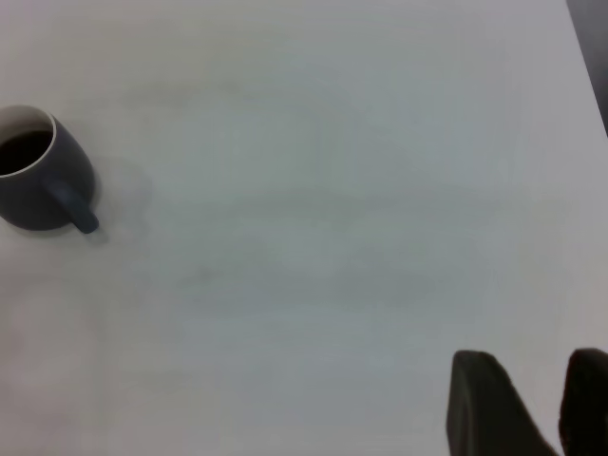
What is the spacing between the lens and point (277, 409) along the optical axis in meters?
0.459

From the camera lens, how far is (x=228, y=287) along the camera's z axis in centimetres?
51.0

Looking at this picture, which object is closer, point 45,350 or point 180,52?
point 45,350

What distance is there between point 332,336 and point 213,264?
0.411ft

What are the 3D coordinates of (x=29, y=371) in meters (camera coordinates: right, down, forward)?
(-0.219, 0.114, 0.476)

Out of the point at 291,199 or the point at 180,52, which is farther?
the point at 180,52

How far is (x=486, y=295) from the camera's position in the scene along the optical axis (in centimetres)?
50.5

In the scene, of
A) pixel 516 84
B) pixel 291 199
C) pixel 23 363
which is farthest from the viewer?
pixel 516 84

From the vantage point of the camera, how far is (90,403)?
463 mm

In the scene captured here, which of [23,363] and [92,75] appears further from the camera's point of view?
[92,75]

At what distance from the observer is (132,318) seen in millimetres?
497

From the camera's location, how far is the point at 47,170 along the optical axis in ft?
1.578

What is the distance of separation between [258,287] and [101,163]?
208mm

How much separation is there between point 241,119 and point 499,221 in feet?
0.904

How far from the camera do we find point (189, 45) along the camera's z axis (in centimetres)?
65.3

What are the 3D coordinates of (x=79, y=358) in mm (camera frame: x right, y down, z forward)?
(-181, 104, 481)

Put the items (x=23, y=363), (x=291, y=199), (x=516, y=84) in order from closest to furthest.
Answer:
(x=23, y=363) → (x=291, y=199) → (x=516, y=84)

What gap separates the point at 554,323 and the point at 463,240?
0.103m

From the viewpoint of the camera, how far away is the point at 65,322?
496 millimetres

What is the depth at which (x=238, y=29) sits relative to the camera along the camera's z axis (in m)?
0.665

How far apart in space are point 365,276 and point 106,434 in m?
0.247

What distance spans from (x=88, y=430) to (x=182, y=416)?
73 mm

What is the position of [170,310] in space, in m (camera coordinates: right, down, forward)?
(-0.111, 0.067, 0.501)
